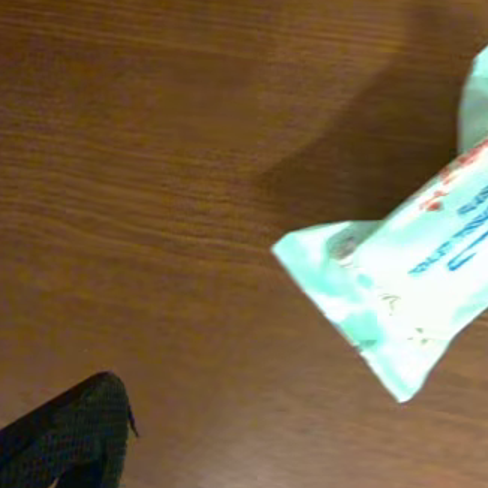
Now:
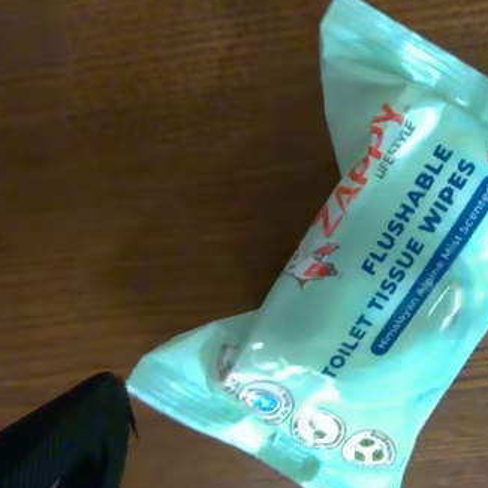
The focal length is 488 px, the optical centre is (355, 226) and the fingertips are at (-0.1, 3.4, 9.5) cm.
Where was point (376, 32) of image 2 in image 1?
out of view
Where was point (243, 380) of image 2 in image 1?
[353, 264]
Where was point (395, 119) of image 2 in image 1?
out of view
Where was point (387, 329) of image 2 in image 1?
[459, 255]
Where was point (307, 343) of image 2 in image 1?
[406, 250]
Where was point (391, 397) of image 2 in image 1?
[447, 301]
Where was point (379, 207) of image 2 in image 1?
[481, 176]
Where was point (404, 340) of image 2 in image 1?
[467, 266]
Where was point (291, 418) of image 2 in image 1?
[375, 298]
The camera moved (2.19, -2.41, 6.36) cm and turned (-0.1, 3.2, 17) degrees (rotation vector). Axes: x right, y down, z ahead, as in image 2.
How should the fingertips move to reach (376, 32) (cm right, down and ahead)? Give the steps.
Match in image 1: out of view, so can't triangulate
Depth by eye ≈ 11.0 cm
Right of the camera = (x - centre x) * depth / focal length = (376 - 355) * 11.0 / 488 = 0.5 cm
Down from the camera = (y - centre y) * depth / focal length = (32 - 226) * 11.0 / 488 = -4.4 cm
From the fingertips = (right, down, depth) - fingertips = (0.5, -4.4, 11.0) - (-0.1, 3.4, 9.5) = (0.6, -7.8, 1.5) cm
Is that point where the fingertips would close? no
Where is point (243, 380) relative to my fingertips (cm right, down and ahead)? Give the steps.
Match in image 1: (353, 264)
Lens distortion: small
Corrected for the turn = (353, 264) rotated by (0.1, -3.2, -17) degrees = (337, 266)
Shift in y = 266 - 380 = -114 px
Pixels from centre = 266 - 226 = 40 px
Depth = (focal length * move down - pixels from centre * move ahead) / shift = (488 * (-2.41) - 40 * 6.36) / (-114) = (-1176.08 - 254.4) / (-114) = -1430.48 / (-114) = 12.5 cm
Right of the camera = (x - centre x) * depth / focal length = (243 - 355) * 12.5 / 488 = -2.9 cm
Down from the camera = (y - centre y) * depth / focal length = (380 - 226) * 12.5 / 488 = 3.9 cm
From the fingertips = (right, down, depth) - fingertips = (-2.9, 3.9, 12.5) - (-0.1, 3.4, 9.5) = (-2.8, 0.5, 3.0) cm
Is that point where the fingertips would close? no
